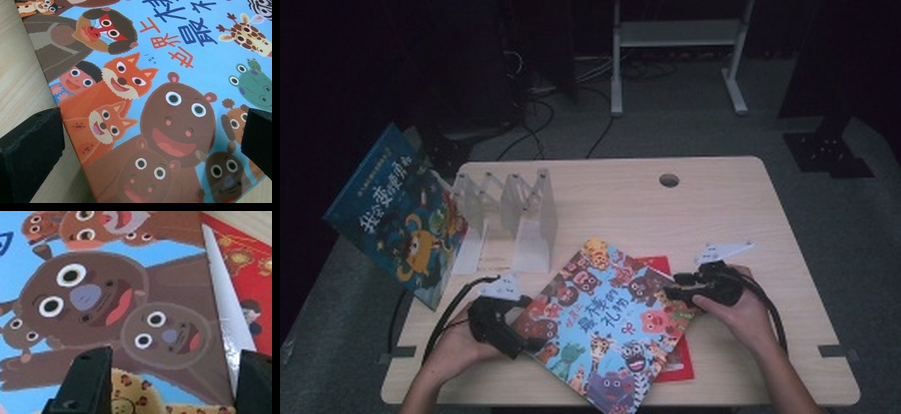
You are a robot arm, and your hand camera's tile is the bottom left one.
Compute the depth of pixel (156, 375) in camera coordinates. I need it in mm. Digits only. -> 104
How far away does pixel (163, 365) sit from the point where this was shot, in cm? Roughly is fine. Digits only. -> 11
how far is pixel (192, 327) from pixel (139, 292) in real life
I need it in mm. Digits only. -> 32
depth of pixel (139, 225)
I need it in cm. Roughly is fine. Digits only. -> 16
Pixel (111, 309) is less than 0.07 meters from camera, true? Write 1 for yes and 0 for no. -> 0
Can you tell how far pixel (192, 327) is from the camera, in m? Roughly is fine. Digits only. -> 0.11
